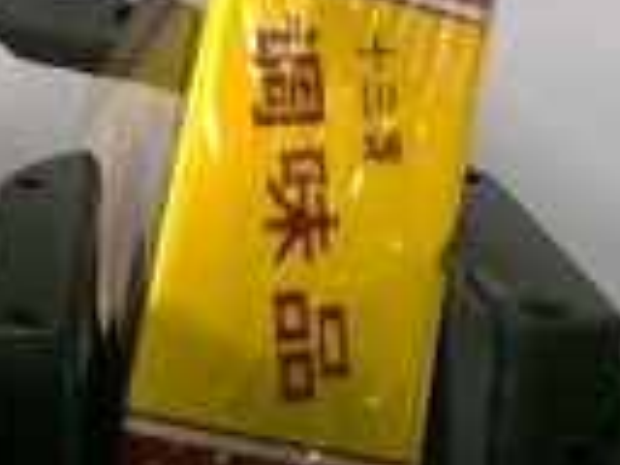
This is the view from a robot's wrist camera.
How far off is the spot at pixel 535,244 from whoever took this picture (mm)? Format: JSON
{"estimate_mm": 87}
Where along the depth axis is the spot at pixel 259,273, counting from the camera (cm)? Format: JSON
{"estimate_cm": 8.0}
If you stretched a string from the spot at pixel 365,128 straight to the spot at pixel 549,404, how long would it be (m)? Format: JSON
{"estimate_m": 0.024}
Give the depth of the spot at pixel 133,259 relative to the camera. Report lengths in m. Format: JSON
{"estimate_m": 0.088}
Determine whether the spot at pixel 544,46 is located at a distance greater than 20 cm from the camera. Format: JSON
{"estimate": true}
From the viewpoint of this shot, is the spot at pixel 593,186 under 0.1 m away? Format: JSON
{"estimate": false}
